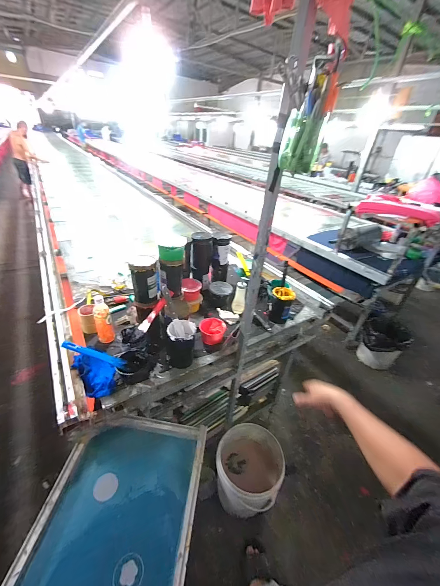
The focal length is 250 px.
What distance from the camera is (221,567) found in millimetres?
1129

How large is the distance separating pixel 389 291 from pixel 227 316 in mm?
1916

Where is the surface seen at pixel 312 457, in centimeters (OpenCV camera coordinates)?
(57.7, 102.5, 152.2)

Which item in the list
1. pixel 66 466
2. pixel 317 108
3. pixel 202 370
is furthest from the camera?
pixel 202 370

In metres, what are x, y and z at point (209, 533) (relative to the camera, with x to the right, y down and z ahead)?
(-0.054, 1.184, 1.207)

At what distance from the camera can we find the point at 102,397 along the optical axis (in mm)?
854

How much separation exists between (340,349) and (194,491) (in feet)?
6.388

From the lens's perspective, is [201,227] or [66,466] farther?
[201,227]

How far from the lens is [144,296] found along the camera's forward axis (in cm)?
100.4

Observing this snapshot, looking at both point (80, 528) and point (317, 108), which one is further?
point (80, 528)

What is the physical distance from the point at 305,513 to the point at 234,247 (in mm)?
1726

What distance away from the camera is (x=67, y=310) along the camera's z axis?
1.202 meters

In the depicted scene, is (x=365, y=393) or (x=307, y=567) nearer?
(x=307, y=567)

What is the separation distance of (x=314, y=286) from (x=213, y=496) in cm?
186.4

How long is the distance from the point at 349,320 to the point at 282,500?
57.19 inches

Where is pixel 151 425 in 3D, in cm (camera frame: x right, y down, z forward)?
(-24.1, 47.0, 86.8)

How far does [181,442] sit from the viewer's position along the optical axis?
85.6 cm

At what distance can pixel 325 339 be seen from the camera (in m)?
2.330

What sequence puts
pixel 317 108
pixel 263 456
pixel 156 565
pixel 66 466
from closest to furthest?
pixel 317 108 → pixel 156 565 → pixel 66 466 → pixel 263 456

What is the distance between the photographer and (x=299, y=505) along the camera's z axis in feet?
4.219

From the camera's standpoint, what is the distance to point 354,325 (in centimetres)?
211.8

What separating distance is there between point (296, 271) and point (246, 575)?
2158mm

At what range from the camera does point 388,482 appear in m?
0.430
